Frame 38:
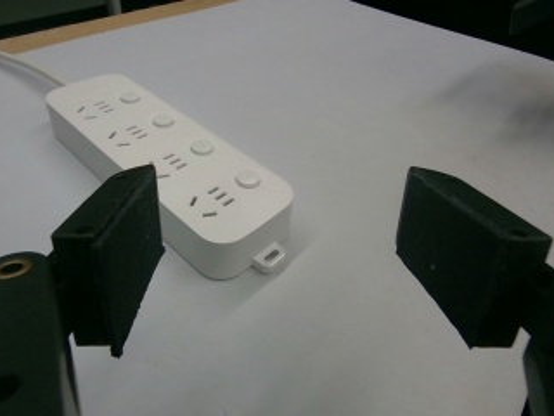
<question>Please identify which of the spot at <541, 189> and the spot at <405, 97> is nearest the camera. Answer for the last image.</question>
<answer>The spot at <541, 189>.</answer>
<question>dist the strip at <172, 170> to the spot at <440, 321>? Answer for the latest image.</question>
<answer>It's about 0.175 m.</answer>
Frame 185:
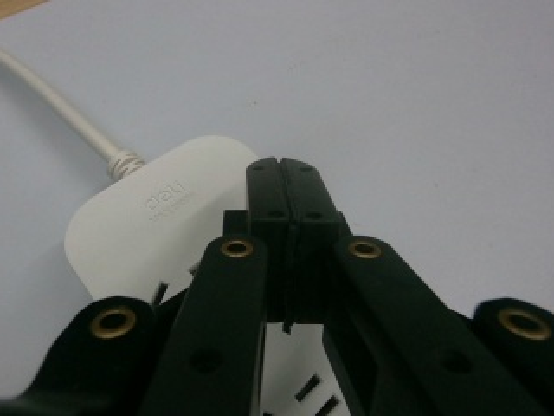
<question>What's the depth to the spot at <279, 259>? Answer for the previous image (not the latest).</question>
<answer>I'd say 0.218 m.</answer>
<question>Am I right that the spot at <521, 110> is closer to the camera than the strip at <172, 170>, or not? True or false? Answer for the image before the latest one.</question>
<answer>False</answer>
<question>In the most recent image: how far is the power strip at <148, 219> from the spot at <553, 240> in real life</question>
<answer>It's about 0.165 m.</answer>
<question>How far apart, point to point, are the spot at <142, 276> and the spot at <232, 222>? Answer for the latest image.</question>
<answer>0.033 m</answer>
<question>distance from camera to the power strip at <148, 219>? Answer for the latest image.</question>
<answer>It's 0.113 m away.</answer>
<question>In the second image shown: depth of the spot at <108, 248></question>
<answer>It's 0.106 m away.</answer>
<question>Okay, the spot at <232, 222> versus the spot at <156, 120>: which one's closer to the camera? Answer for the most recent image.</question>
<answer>Should be the spot at <232, 222>.</answer>
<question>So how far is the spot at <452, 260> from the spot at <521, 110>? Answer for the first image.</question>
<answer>About 0.401 m.</answer>
